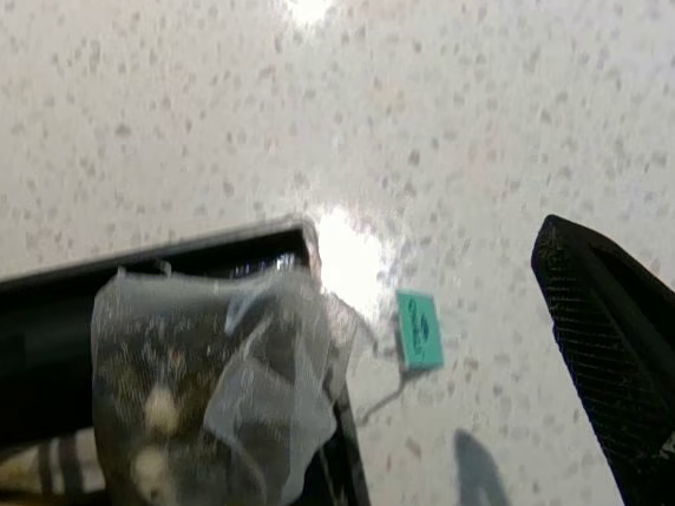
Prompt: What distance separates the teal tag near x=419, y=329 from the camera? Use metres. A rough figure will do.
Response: 0.23 m

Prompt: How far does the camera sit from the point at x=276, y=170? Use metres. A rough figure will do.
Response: 0.25 m

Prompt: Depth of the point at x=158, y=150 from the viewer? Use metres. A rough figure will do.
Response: 0.25 m

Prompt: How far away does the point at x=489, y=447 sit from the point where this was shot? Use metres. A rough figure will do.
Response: 0.22 m

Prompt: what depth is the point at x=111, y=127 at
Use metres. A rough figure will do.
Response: 0.25 m

